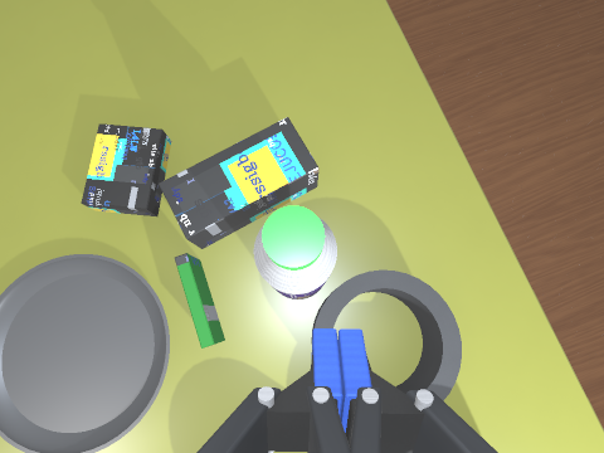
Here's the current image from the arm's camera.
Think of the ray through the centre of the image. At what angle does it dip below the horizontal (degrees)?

77 degrees.

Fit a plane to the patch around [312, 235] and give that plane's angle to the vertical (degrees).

90 degrees.

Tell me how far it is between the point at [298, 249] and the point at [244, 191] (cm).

12.3 centimetres.

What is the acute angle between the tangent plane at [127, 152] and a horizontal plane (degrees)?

0 degrees.

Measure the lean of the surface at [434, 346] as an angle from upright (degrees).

0 degrees.

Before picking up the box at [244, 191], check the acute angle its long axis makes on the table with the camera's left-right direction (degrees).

29 degrees.

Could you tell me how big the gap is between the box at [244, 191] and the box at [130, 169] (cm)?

1.4 centimetres.

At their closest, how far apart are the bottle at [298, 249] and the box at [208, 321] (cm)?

4.9 centimetres.

